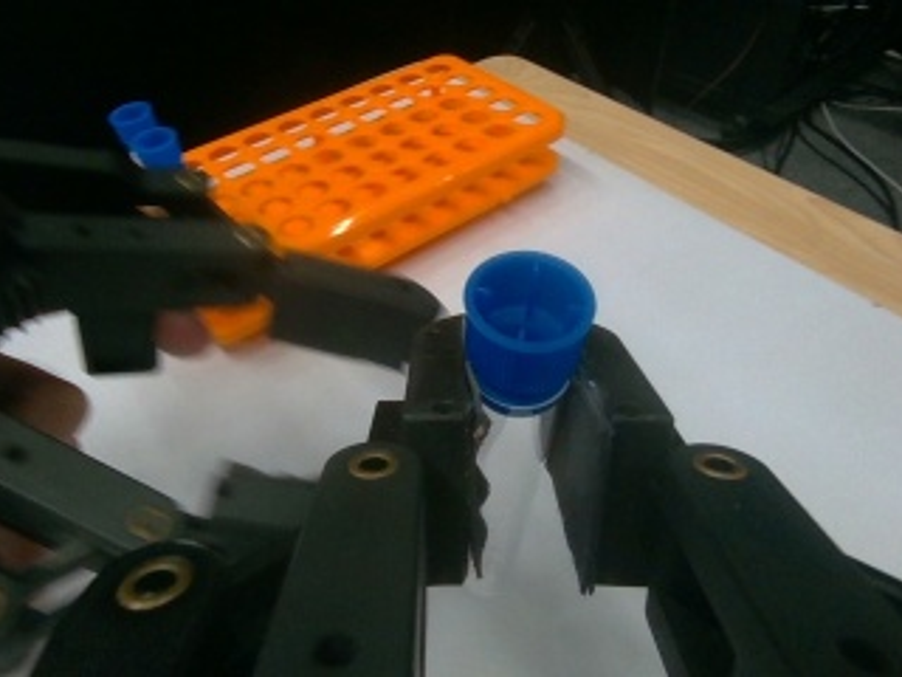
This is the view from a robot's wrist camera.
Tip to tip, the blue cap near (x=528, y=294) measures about 2.3cm.
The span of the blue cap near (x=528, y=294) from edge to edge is 1.6cm.
